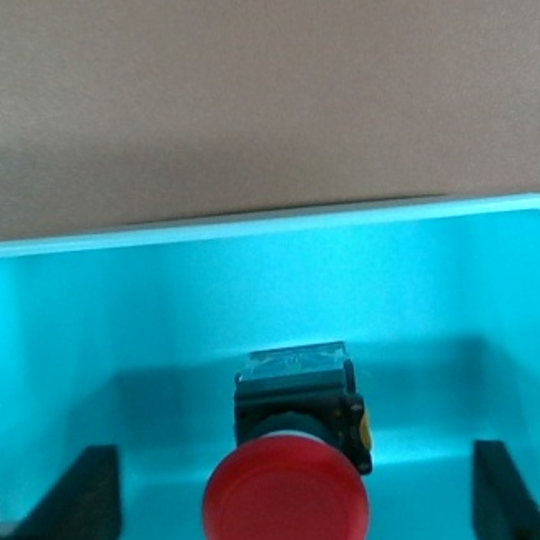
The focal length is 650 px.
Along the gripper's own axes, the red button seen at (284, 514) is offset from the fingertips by 0.1 in to the left, 0.2 in down and 0.5 in back.
